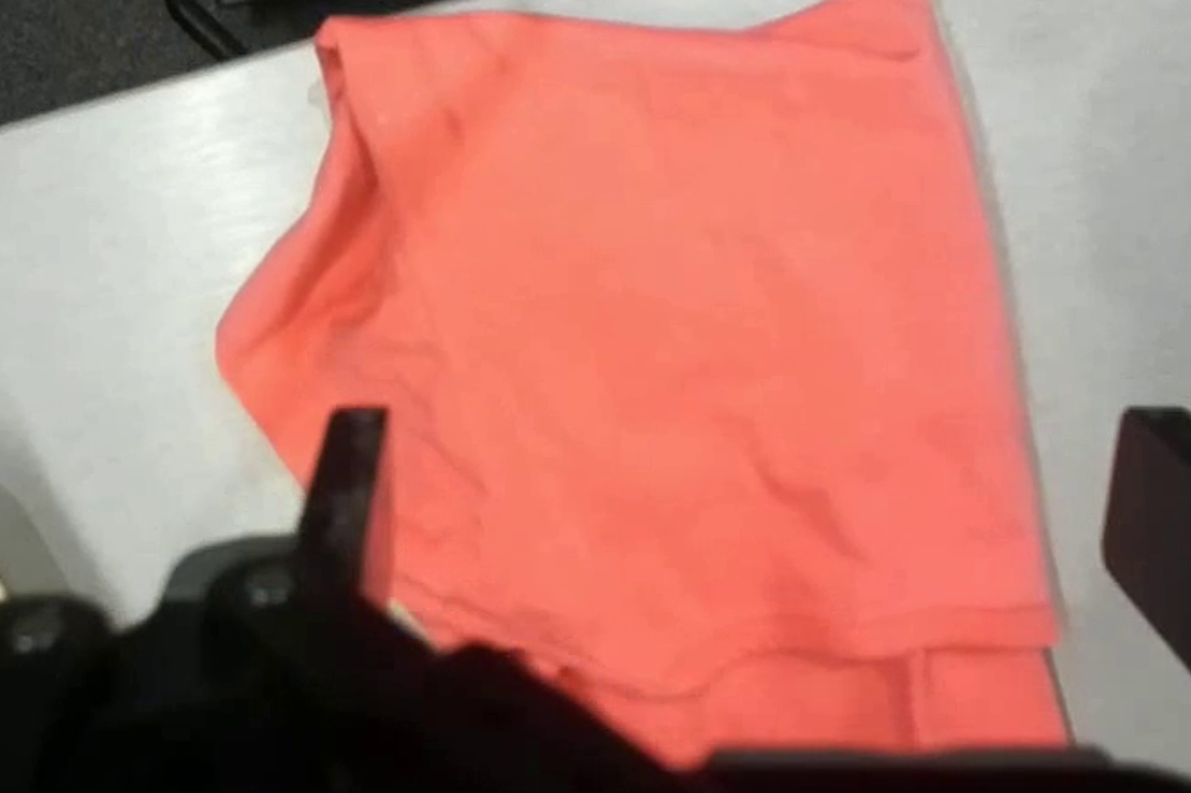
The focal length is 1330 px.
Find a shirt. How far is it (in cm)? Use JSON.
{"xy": [663, 278], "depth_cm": 42.2}
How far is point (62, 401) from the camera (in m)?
0.493
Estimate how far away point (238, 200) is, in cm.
47.7
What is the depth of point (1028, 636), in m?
0.440
